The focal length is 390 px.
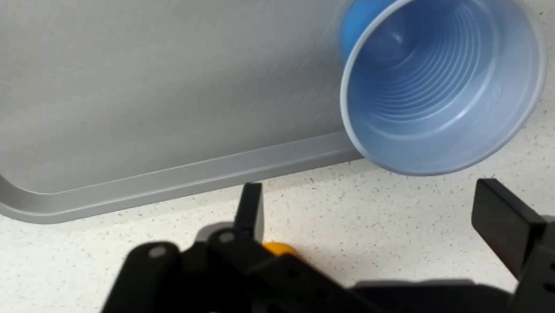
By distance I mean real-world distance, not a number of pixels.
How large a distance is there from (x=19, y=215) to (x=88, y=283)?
0.329 feet

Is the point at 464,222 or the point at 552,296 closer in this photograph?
the point at 552,296

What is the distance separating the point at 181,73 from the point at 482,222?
22.2cm

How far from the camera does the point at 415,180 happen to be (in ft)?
1.12

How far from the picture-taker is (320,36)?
27.7 centimetres

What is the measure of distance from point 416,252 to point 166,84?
279mm

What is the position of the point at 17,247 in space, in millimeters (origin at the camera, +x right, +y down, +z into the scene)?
(-236, 83, 369)

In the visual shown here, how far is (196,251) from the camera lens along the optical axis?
0.12 metres

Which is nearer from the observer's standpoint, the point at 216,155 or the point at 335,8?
the point at 335,8

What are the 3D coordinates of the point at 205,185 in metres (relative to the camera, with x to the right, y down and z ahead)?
(-0.058, 0.024, 0.320)

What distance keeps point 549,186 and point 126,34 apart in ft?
1.23

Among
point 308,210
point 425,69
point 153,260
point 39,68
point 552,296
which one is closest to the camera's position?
point 552,296

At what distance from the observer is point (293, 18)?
0.27m

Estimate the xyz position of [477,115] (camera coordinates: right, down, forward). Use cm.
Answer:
(11.1, -2.2, 21.1)

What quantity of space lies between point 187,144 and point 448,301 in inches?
10.20

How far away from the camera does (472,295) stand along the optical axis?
0.09m

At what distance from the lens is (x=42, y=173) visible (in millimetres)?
329

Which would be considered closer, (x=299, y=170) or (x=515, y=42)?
(x=515, y=42)

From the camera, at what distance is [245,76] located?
0.29 meters

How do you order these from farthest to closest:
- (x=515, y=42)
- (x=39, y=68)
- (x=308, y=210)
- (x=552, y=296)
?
(x=308, y=210)
(x=39, y=68)
(x=515, y=42)
(x=552, y=296)

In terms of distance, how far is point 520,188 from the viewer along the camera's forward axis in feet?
1.13

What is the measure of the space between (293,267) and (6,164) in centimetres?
32.0

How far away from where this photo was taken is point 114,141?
0.32 m
